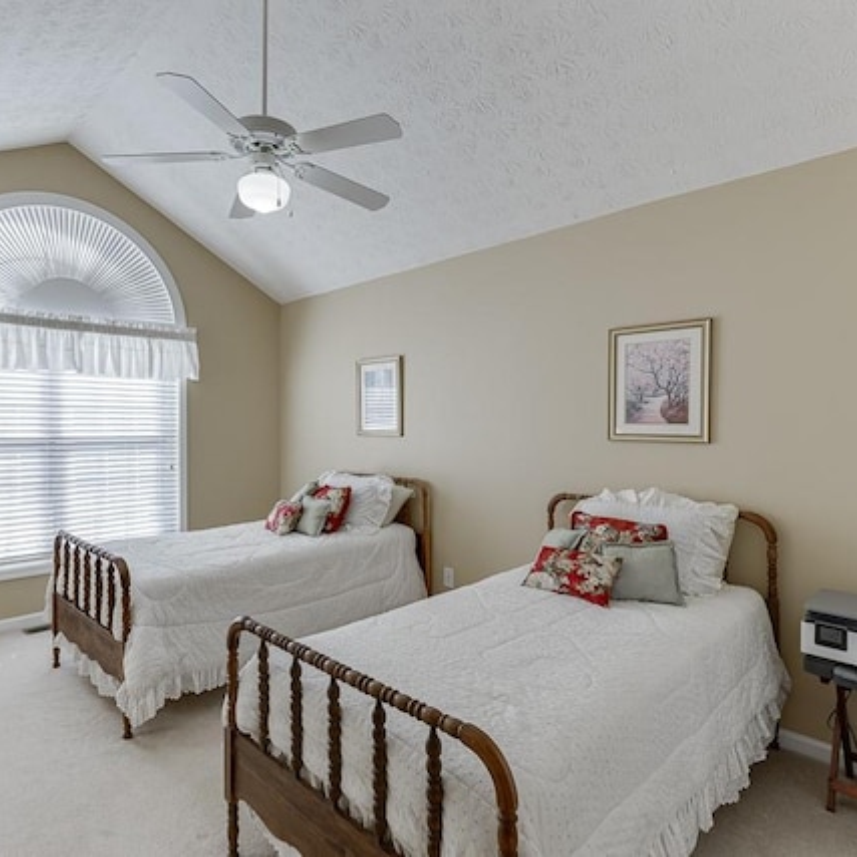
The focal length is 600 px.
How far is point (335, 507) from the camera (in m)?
4.234
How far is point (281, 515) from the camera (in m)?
4.164
